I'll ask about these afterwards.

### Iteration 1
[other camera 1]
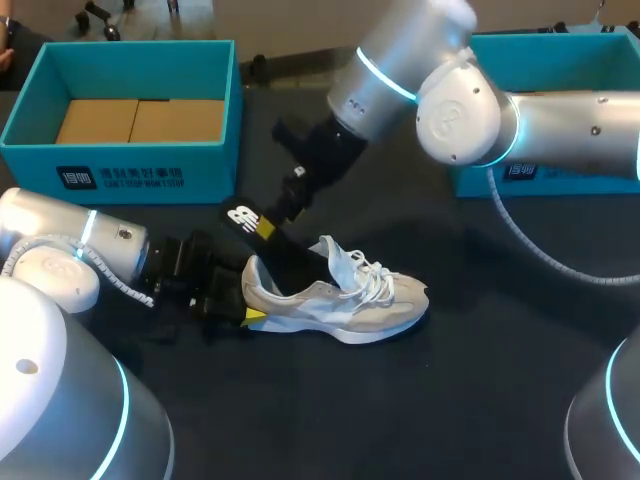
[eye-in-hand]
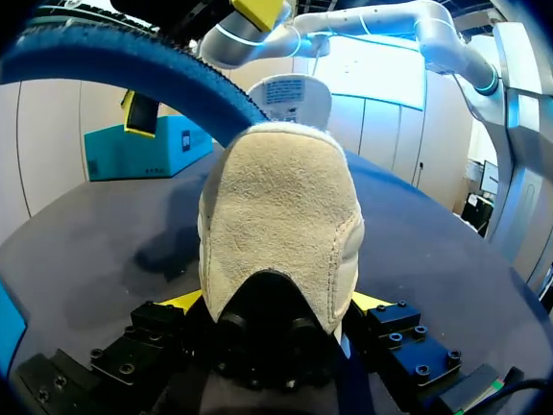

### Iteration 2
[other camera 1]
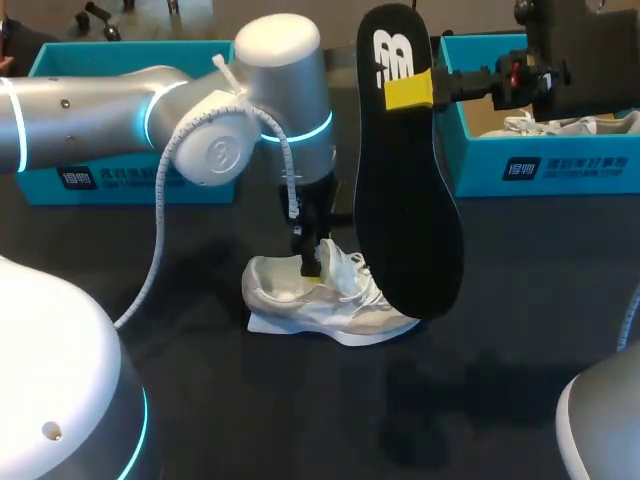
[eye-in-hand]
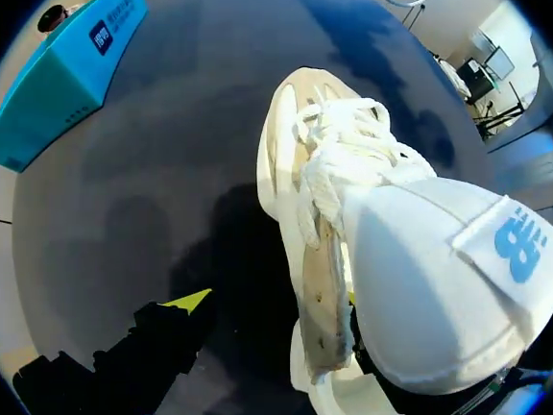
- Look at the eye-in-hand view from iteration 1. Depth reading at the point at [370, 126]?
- 191.4cm.
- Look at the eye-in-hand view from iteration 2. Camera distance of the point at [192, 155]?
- 17.1cm.
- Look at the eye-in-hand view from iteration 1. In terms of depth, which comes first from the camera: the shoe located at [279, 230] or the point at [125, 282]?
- The shoe located at [279, 230].
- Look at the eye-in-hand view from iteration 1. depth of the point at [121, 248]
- 17.6cm.
